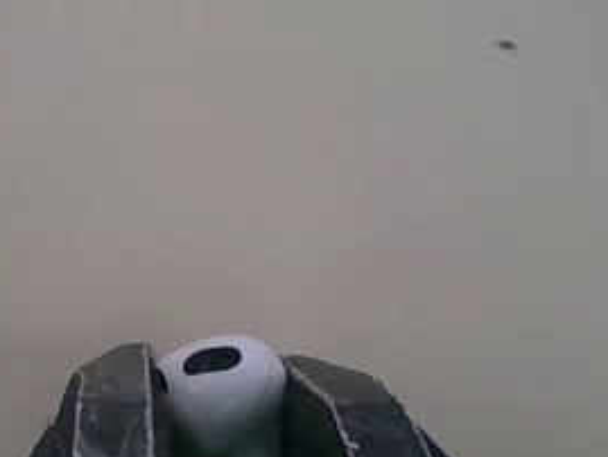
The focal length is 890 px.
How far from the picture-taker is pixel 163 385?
0.282ft

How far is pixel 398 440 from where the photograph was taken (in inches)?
2.97

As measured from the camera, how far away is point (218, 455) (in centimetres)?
8.8

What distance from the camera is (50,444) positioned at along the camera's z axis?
0.07 metres

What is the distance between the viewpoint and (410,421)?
0.08 metres

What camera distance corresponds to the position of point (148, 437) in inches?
2.80
